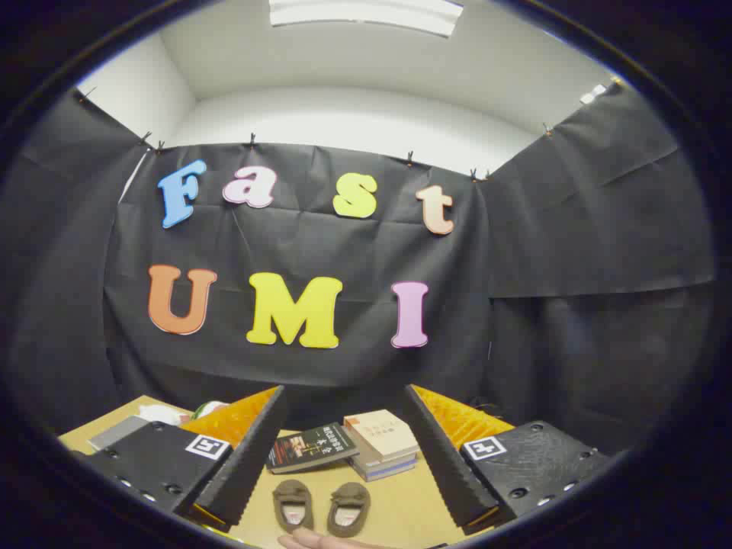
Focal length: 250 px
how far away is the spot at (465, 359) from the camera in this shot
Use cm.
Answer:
approximately 100.8 centimetres
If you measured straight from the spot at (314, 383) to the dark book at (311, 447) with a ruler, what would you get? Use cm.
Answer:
approximately 34.4 centimetres
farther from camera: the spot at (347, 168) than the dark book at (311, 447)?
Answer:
yep
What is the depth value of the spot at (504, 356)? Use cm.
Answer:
approximately 91.8 centimetres
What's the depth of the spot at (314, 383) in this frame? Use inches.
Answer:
approximately 33.2 inches
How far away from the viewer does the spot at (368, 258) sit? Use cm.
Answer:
approximately 102.4 centimetres
